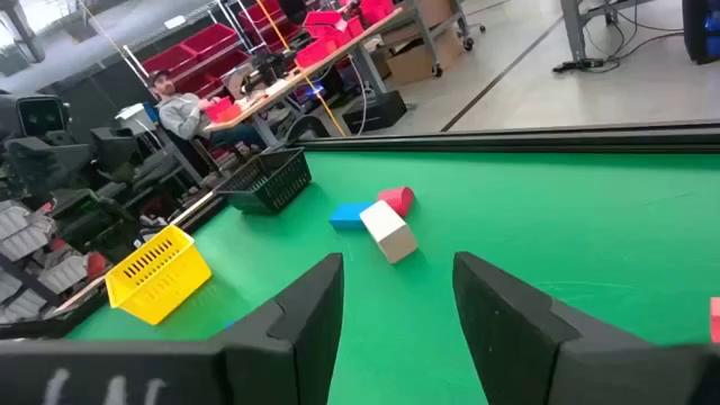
the small blue wooden block at pixel (345, 219) sideways distance from gripper - 29 millimetres to the left
fingertip-to-cube at pixel (388, 230) distance - 216 millimetres
end effector to the small blue wooden block at pixel (345, 219) axial - 279 millimetres
